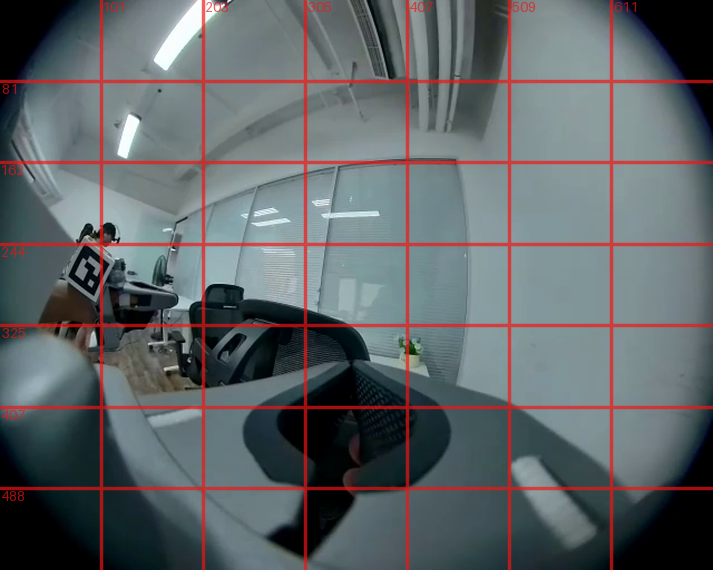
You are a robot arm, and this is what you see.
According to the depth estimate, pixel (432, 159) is 45 inches from the camera.
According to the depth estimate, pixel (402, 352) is 37 inches from the camera.
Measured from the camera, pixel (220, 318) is 38 inches away.
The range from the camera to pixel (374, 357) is 41 inches.
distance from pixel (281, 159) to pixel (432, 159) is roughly 65 inches
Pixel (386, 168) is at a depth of 49 inches.
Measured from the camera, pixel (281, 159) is 65 inches away.
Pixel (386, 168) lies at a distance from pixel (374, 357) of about 58 inches.
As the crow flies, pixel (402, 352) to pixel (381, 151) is 63 inches.
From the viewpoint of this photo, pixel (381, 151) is 50 inches away.
